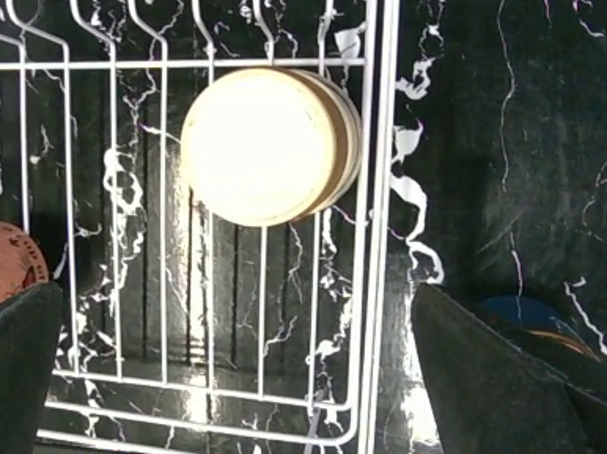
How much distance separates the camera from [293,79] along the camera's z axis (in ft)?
0.80

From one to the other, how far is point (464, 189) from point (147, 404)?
239 mm

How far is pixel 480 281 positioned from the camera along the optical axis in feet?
1.15

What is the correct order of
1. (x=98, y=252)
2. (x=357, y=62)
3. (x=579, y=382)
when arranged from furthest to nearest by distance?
(x=98, y=252), (x=357, y=62), (x=579, y=382)

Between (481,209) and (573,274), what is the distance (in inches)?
2.29

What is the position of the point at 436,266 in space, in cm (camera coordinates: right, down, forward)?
(7.3, 2.2, 35.4)

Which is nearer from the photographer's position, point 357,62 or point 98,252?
point 357,62

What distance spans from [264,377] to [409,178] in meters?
0.15

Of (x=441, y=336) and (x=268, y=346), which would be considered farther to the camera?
(x=268, y=346)

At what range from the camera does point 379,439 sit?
1.226ft

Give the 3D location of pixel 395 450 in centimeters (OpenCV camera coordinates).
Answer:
(5.4, 13.3, 37.3)

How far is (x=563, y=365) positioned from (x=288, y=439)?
10.64 inches

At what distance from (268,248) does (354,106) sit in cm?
9.7

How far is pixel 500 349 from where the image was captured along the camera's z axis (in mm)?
104

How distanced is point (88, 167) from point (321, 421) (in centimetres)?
21.4

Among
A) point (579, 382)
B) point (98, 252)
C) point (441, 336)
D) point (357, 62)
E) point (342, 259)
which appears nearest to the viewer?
point (579, 382)

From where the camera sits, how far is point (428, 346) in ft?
0.47

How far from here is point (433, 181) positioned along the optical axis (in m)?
0.35

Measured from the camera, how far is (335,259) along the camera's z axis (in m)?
0.36

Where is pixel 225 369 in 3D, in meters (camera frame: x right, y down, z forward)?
(-0.049, 0.089, 0.382)

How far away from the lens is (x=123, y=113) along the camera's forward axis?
370mm

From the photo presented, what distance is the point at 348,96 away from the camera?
1.128 feet

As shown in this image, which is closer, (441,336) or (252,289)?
(441,336)
